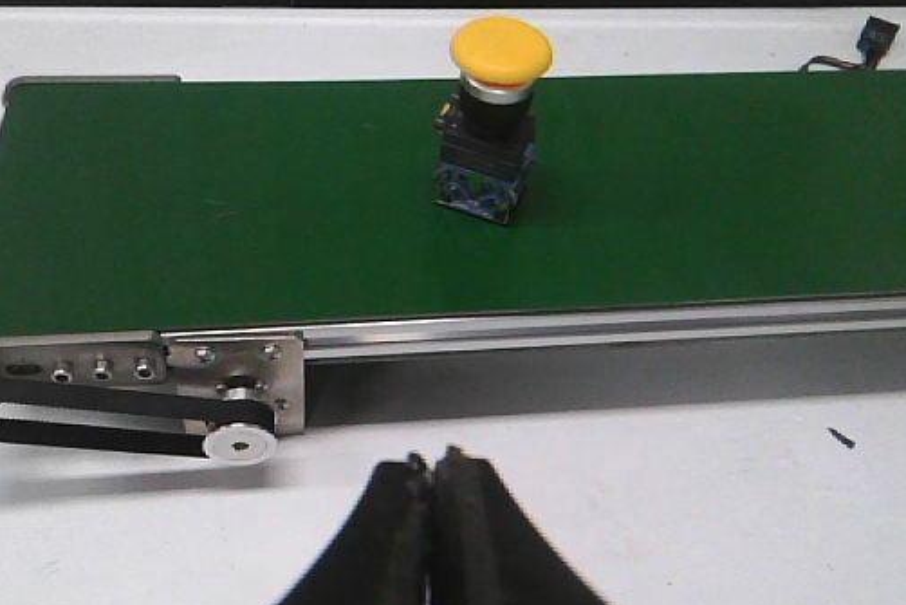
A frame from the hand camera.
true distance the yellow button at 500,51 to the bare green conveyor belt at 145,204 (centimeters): 15.9
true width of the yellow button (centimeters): 3.6
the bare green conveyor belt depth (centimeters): 36.6
